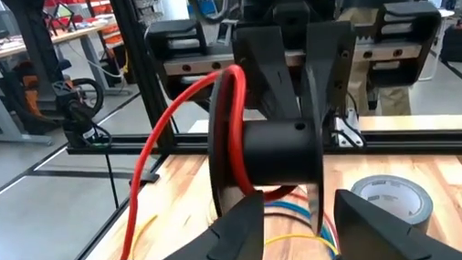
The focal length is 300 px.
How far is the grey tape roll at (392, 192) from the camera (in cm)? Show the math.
Physical size ≈ 9.7 cm
Edge pixels: (367, 178), (430, 214)
Size in pixels = √((430 − 367)² + (214 − 178)²) = 73 px
Distance = focal length × physical size ÷ size in pixels = 300 × 9.7 ÷ 73 = 39.9 cm
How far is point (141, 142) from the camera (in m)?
0.744
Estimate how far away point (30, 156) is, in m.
2.469
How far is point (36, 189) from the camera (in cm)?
204.5
